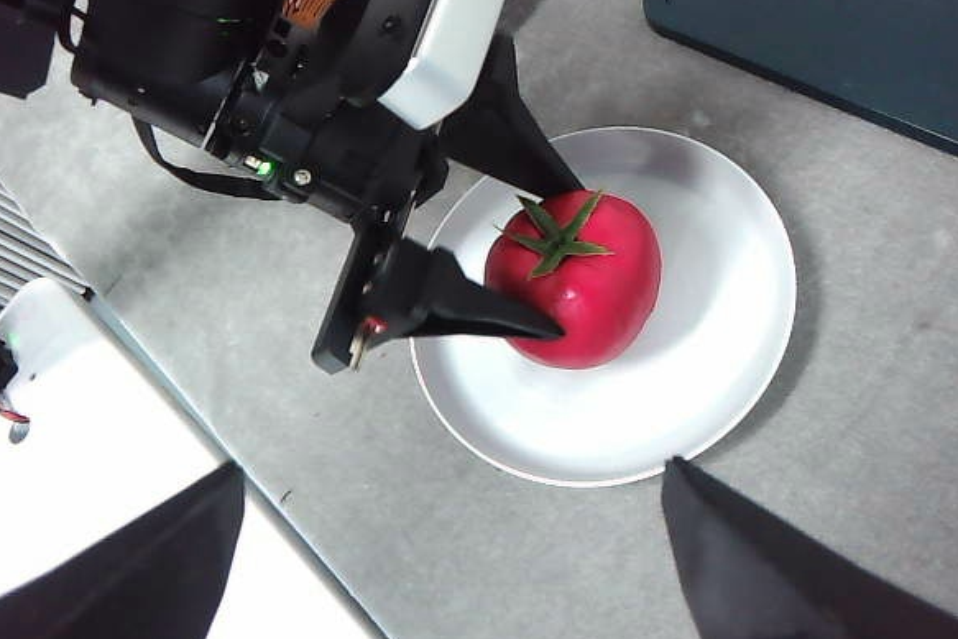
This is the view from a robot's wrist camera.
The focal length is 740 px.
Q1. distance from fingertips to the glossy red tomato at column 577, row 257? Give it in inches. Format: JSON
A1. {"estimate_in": 7.2}

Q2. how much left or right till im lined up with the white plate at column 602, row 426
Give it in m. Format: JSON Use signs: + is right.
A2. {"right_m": 0.068}

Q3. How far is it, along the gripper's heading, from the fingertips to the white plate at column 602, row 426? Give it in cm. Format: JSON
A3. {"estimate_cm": 19.4}

